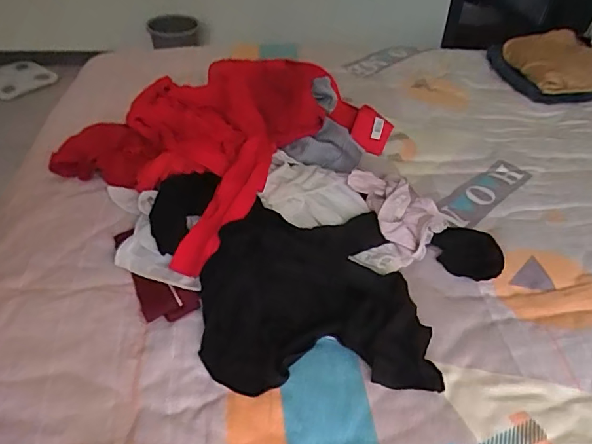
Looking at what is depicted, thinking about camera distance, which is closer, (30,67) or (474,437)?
(474,437)

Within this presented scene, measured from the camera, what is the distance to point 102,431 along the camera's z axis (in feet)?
1.71

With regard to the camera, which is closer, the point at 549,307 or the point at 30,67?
the point at 549,307

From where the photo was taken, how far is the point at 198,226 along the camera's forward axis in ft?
2.15

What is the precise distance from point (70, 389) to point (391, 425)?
1.130 feet

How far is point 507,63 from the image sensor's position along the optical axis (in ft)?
3.62

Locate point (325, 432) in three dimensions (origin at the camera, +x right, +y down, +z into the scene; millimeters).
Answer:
(32, 221, 516)

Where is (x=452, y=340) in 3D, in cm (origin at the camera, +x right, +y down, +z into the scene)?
(19.4, 14.6, 59.5)

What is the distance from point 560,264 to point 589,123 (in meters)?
0.47

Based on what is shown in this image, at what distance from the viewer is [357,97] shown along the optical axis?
1.18m

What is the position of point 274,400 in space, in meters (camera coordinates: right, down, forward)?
(-0.023, 0.194, 0.537)

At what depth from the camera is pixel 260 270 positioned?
0.61 metres

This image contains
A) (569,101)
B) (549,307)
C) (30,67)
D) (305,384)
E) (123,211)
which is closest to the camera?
(305,384)

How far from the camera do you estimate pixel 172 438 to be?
1.691 feet

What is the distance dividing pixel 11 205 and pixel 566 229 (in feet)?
2.75

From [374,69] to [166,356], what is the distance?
91.5 centimetres

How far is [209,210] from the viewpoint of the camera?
65.7cm

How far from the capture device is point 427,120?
1.00 metres

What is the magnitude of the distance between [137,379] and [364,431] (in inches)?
10.08

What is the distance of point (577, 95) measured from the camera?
40.30 inches

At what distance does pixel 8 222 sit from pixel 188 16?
1.76 m

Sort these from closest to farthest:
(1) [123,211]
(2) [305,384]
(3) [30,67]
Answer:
(2) [305,384] → (1) [123,211] → (3) [30,67]
